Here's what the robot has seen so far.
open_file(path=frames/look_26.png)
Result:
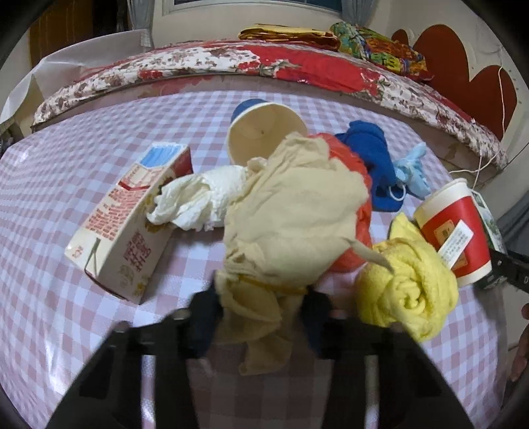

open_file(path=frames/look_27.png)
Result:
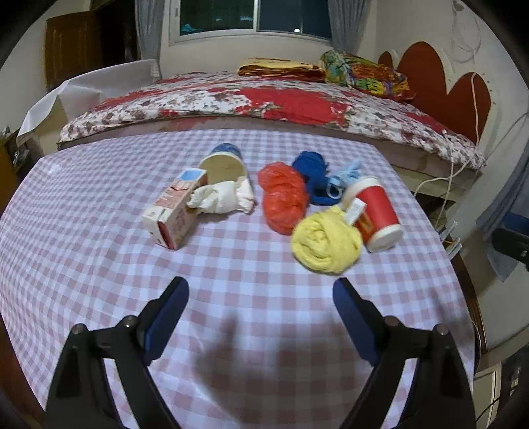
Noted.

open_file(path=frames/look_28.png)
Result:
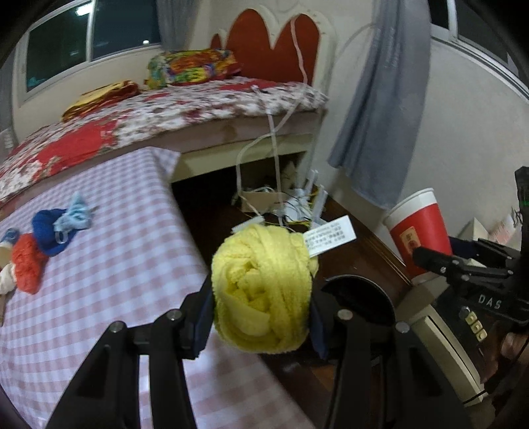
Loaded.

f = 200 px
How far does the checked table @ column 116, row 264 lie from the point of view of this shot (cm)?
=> 21.1 centimetres
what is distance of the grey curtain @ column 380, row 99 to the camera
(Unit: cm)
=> 42.1 centimetres
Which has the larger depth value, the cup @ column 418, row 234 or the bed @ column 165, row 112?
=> the bed
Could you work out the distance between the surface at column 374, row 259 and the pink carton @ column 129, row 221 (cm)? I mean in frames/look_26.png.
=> 12.0 centimetres
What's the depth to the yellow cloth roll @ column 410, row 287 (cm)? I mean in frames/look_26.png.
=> 8.3 centimetres
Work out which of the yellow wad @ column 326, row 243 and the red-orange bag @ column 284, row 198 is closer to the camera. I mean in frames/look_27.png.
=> the yellow wad
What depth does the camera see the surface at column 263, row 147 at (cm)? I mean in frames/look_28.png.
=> 73.7 centimetres
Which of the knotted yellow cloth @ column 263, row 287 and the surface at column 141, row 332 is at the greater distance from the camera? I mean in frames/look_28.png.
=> the knotted yellow cloth @ column 263, row 287
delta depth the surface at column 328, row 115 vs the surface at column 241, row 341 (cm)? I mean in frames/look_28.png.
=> 68.5 centimetres
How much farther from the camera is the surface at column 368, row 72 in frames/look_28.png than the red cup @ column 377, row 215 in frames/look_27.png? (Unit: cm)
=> 20.3 centimetres
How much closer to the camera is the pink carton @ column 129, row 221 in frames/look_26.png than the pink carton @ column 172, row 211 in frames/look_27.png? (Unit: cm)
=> 11.8 centimetres
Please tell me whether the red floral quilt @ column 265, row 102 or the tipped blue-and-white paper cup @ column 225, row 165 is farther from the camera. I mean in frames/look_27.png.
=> the red floral quilt
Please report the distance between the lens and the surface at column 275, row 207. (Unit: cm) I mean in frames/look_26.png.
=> 8.8 centimetres
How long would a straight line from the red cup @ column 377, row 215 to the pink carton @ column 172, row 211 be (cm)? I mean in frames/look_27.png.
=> 23.6 centimetres
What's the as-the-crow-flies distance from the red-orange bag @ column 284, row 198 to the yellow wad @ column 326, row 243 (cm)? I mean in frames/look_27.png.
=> 7.5 centimetres
